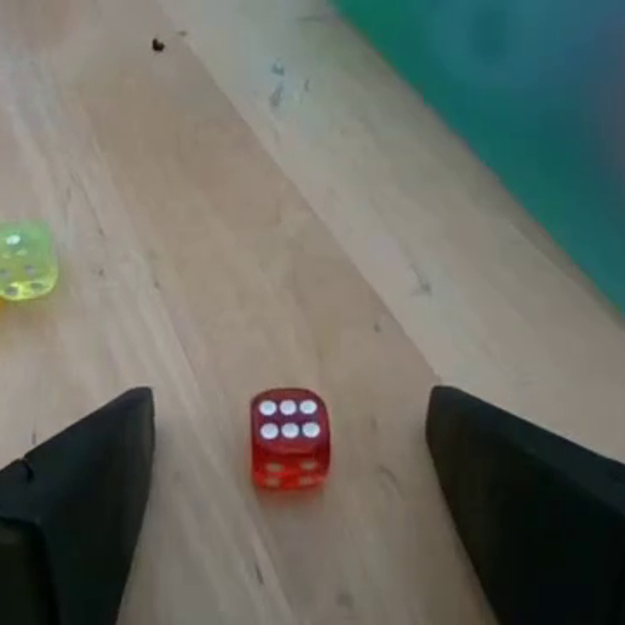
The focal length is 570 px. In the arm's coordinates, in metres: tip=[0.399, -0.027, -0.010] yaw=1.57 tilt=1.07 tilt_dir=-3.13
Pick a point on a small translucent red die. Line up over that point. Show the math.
Small translucent red die: pixel (289, 436)
Where the gripper would land: (288, 412)
Gap right in the picture ≈ -0.002 m
Gap up in the picture ≈ -0.012 m
Picture right, in the arm's axes = (cos(yaw), sin(yaw)) = (cos(1.57), sin(1.57)) = (0.001, 1.000)
Picture up, in the arm's axes = (-sin(yaw), cos(yaw)) = (-1.000, 0.001)
Move = gap right × picture right + gap up × picture up = -0.002 × (0.001, 1.000) + (-0.012) × (-1.000, 0.001) = (0.012, -0.002) m
New position = tip + move = (0.399, -0.027) + (0.012, -0.002) = (0.411, -0.029) m
Length of the move = √(0.012² + (-0.002)²) = 0.012 m
Lined up to begin with (within 0.02 m)? 0.012 < 0.02, so yes
